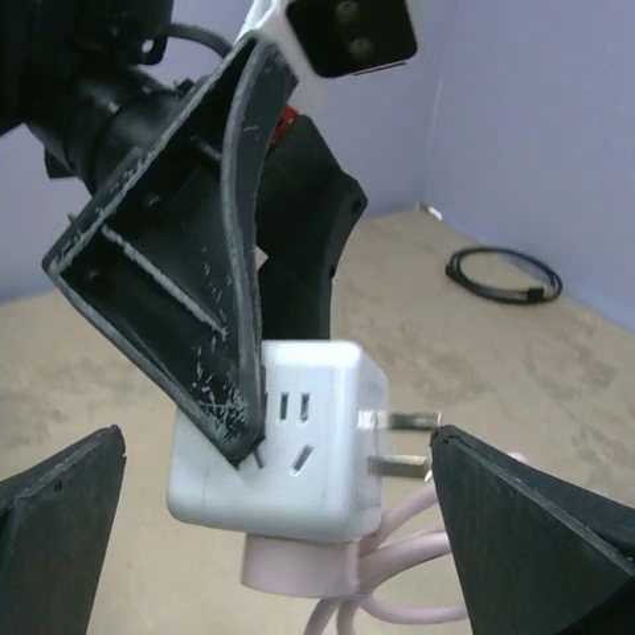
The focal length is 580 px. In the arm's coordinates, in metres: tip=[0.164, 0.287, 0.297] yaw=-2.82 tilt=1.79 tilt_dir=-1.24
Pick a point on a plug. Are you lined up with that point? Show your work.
Plug: pixel (300, 496)
Going straight down, the gripper lands at: (278, 480)
Error right in the picture ≈ 0.006 m
Error up in the picture ≈ -0.003 m
Picture right, in the arm's axes = (cos(yaw), sin(yaw)) = (cos(-2.82), sin(-2.82)) = (-0.949, -0.316)
Picture up, in the arm's axes = (-sin(yaw), cos(yaw)) = (0.316, -0.949)
Move = error right × picture right + error up × picture up = 0.006 × (-0.949, -0.316) + (-0.003) × (0.316, -0.949) = (-0.007, 0.001) m
New position = tip + move = (0.164, 0.287) + (-0.007, 0.001) = (0.157, 0.288) m
Distance to move = √((-0.007)² + 0.001²) = 0.007 m
Lined up (within 0.02 m)? 0.007 < 0.02, so yes
